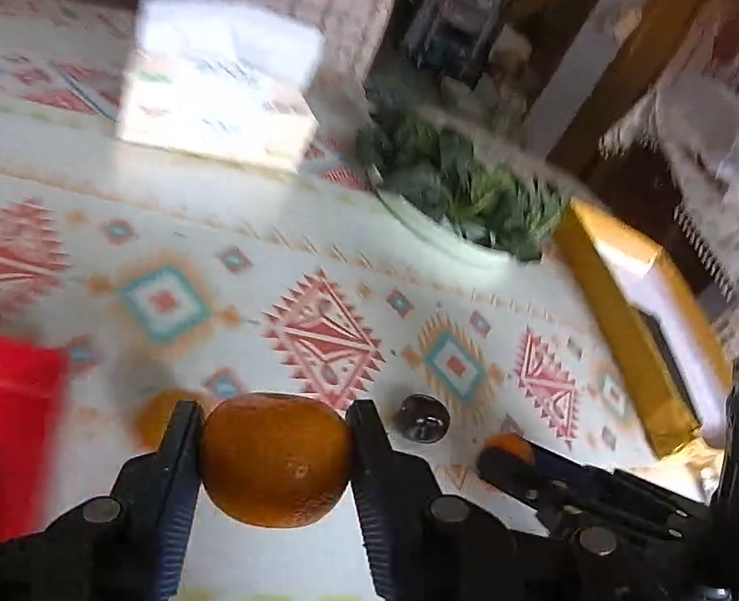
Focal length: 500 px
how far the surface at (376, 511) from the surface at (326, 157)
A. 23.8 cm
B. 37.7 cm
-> B. 37.7 cm
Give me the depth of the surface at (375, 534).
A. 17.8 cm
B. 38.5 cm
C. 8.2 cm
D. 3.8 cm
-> C. 8.2 cm
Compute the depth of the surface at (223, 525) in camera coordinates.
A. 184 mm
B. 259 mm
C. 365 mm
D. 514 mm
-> A. 184 mm
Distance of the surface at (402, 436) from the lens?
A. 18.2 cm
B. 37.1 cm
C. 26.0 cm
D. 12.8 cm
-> C. 26.0 cm
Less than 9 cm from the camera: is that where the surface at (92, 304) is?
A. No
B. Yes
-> A. No
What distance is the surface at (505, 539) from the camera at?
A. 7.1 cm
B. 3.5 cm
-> A. 7.1 cm
